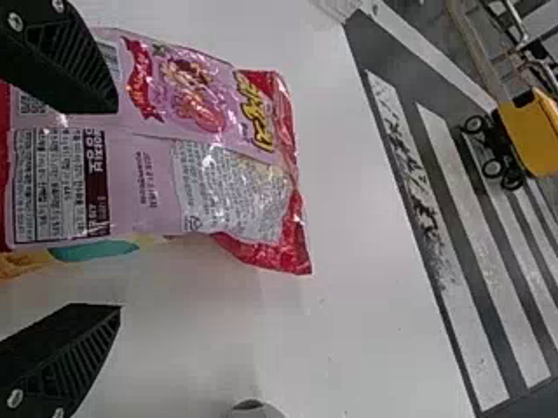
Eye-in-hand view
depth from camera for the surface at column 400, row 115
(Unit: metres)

2.900

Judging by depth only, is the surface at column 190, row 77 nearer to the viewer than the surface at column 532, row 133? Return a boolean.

True

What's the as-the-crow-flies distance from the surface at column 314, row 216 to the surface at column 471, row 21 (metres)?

7.882

